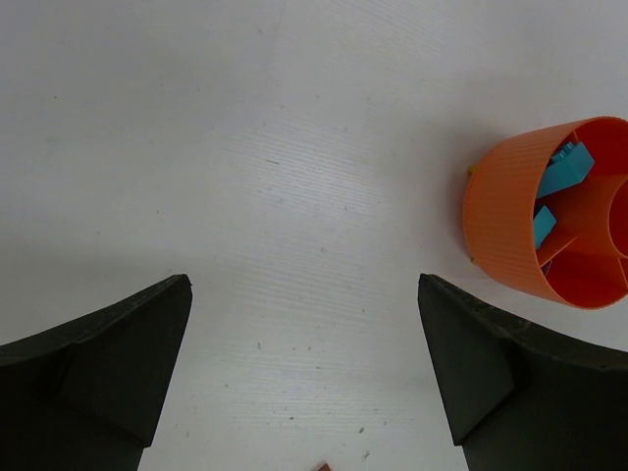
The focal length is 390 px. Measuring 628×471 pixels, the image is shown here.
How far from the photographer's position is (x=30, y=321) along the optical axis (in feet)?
0.851

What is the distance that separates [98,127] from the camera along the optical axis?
26.2 centimetres

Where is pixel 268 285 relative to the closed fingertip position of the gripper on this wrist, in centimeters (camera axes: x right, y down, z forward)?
(-3.3, 1.9, 16.1)

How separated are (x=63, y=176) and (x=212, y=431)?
0.221m

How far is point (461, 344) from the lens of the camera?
0.105 metres

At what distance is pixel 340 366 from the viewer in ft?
1.108

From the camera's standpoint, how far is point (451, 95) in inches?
13.72

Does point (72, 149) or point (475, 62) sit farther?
point (475, 62)

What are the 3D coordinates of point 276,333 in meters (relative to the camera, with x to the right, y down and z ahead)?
(-0.034, 0.076, 0.316)

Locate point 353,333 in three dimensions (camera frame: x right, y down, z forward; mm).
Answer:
(32, 81, 339)

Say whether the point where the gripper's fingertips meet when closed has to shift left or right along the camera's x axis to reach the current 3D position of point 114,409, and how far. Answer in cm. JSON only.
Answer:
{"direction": "left", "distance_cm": 4.6}

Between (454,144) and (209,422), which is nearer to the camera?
(209,422)

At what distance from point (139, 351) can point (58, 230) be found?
199 millimetres

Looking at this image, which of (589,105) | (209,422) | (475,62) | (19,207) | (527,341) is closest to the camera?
(527,341)

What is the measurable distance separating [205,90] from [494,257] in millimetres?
264

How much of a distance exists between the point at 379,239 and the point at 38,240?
0.841ft

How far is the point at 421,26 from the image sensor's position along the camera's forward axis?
332 millimetres

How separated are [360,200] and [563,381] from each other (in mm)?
275

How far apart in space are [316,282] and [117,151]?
17.9 cm

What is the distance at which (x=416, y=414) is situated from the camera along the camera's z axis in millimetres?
369

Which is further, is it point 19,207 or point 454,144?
point 454,144

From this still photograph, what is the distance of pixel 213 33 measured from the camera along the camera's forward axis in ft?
0.917

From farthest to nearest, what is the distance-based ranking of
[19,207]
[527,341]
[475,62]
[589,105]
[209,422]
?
[589,105], [475,62], [209,422], [19,207], [527,341]

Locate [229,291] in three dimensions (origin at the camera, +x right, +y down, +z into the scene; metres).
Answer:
(-0.069, 0.040, 0.301)

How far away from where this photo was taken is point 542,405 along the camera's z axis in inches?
2.62

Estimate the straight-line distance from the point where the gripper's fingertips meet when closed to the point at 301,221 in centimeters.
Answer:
16.8

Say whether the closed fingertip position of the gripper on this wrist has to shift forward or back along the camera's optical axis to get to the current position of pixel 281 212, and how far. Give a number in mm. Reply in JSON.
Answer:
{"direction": "forward", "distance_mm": 159}
